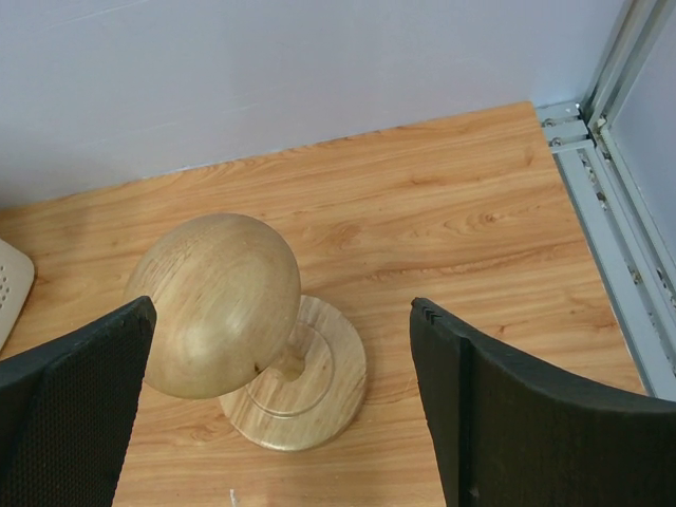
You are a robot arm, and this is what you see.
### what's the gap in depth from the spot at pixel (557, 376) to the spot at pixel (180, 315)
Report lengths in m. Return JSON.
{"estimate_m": 0.167}

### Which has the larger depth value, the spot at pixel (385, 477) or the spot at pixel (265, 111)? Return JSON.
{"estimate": "spot at pixel (265, 111)"}

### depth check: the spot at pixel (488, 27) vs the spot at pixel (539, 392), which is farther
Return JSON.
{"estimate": "spot at pixel (488, 27)"}

